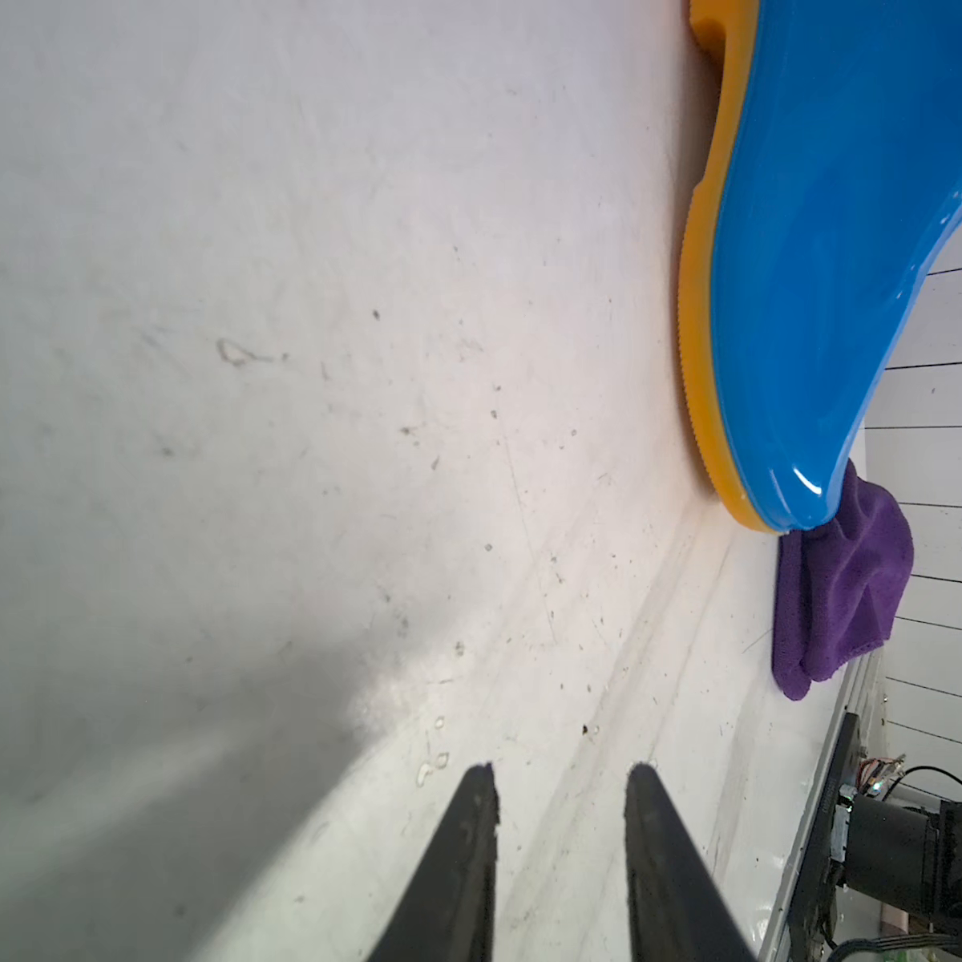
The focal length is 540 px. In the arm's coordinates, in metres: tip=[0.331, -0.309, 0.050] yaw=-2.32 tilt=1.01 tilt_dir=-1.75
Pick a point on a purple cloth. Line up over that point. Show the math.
Purple cloth: pixel (845, 563)
Spot straight below the gripper: (433, 741)
Error right in the image ≈ 0.258 m
Error up in the image ≈ 0.009 m
Image right, in the arm's axes = (cos(yaw), sin(yaw)) = (cos(-2.32), sin(-2.32)) = (-0.681, -0.732)
Image up, in the arm's axes = (-sin(yaw), cos(yaw)) = (0.732, -0.681)
Move = error right × image right + error up × image up = 0.258 × (-0.681, -0.732) + 0.009 × (0.732, -0.681) = (-0.169, -0.195) m
Goal = tip + move = (0.331, -0.309) + (-0.169, -0.195) = (0.162, -0.504) m
Length of the move = √((-0.169)² + (-0.195)²) = 0.258 m
Lined up already (within 0.02 m)? 0.258 ≥ 0.02, so no
